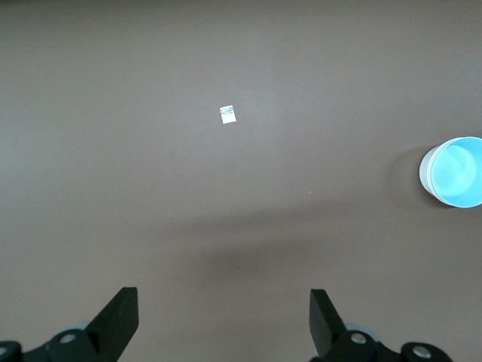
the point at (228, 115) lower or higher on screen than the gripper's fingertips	higher
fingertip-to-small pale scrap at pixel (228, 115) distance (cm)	41.6
